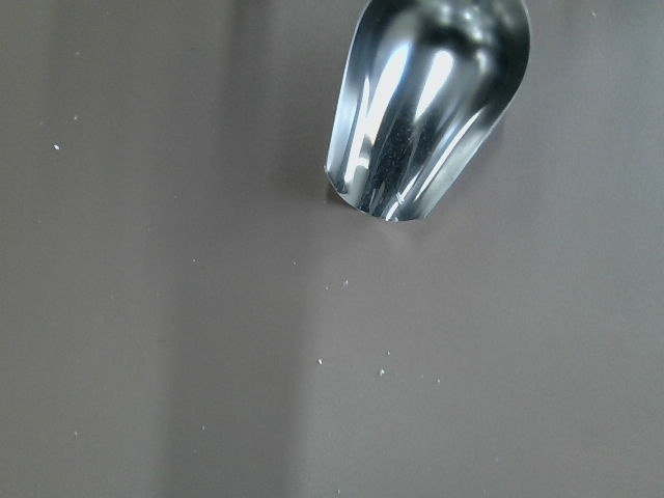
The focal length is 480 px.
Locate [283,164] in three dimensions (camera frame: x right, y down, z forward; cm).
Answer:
(-3.2, -5.3, 30.9)

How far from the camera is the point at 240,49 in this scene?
12.11 inches

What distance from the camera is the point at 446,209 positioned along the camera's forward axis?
0.994 ft

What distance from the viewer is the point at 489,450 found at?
0.308 meters

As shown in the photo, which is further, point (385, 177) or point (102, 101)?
point (102, 101)

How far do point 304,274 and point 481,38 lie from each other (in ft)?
0.570

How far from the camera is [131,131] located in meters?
0.315

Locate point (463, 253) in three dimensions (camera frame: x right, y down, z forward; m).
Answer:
(0.082, 0.004, 0.303)

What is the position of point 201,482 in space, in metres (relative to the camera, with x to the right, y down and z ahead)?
(-0.088, 0.158, 0.322)

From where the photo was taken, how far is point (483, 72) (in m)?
0.270

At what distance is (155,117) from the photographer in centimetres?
31.3

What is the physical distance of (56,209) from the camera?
1.050ft

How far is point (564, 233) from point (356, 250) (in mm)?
130

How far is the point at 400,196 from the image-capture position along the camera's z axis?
0.290 meters

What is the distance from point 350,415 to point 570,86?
0.249 m

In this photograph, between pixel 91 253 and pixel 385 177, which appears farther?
pixel 91 253

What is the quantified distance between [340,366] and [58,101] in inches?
10.06

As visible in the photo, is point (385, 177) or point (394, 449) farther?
point (394, 449)

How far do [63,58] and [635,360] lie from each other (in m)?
0.416

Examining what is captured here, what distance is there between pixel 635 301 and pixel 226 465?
283 mm

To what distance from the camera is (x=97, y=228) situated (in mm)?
319
